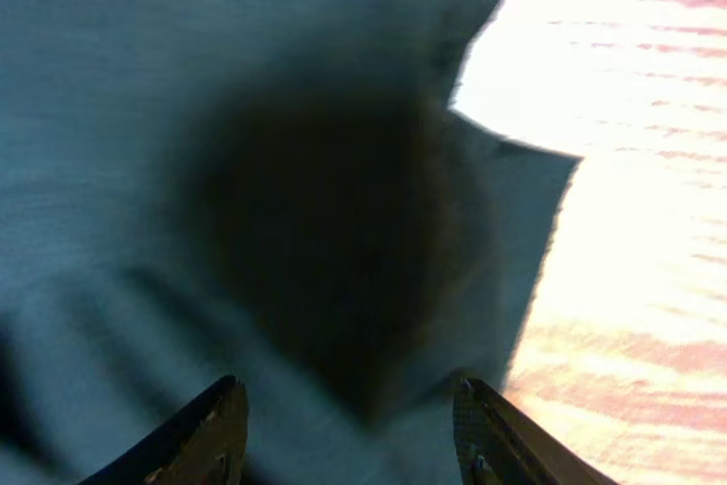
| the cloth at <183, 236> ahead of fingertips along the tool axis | 7.8cm |
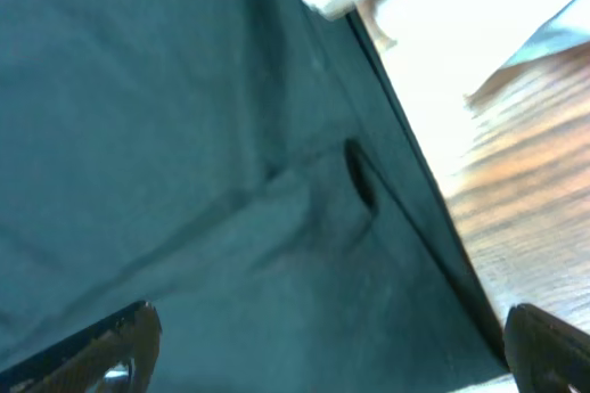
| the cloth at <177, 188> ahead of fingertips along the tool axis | 12.1cm |
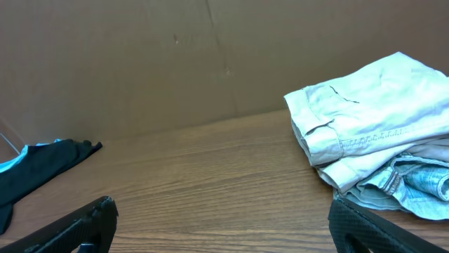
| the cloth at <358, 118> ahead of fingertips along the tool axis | 21.8cm |
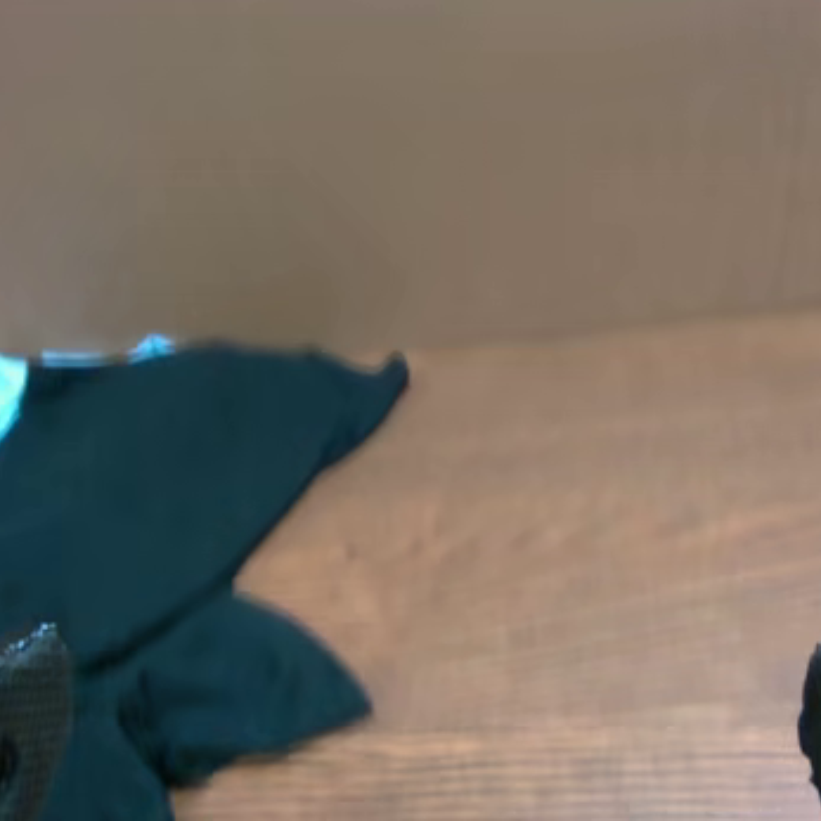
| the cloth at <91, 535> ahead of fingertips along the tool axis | 27.2cm |
